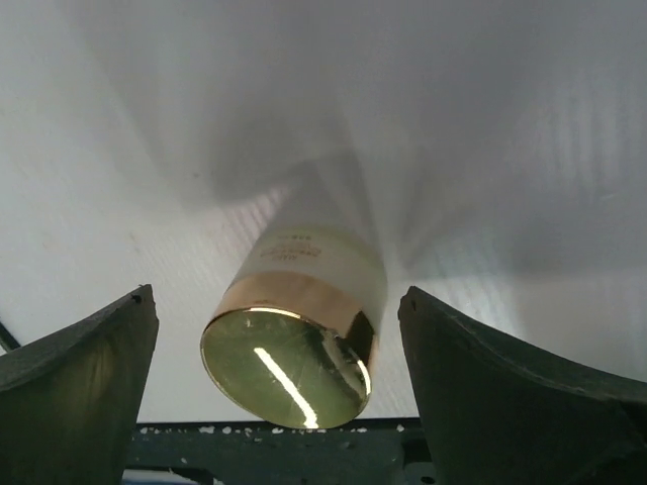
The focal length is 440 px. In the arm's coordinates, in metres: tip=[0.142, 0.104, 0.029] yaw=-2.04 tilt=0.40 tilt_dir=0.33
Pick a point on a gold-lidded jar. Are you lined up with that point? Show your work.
Gold-lidded jar: at (296, 323)
Going straight down, the gripper lands at: (278, 292)
Error right in the image ≈ 0.012 m
Error up in the image ≈ 0.013 m (measured in the arm's xy plane; from this camera angle, the point appears below the landing spot)
Image right, in the arm's axes = (cos(yaw), sin(yaw)) = (cos(-2.04), sin(-2.04)) = (-0.452, -0.892)
Image up, in the arm's axes = (-sin(yaw), cos(yaw)) = (0.892, -0.452)
Move = error right × image right + error up × image up = 0.012 × (-0.452, -0.892) + 0.013 × (0.892, -0.452) = (0.006, -0.017) m
New position = tip + move = (0.142, 0.104) + (0.006, -0.017) = (0.148, 0.087) m
Length of the move = √(0.006² + (-0.017)²) = 0.018 m
Lined up (within 0.02 m)? 0.018 < 0.02, so yes
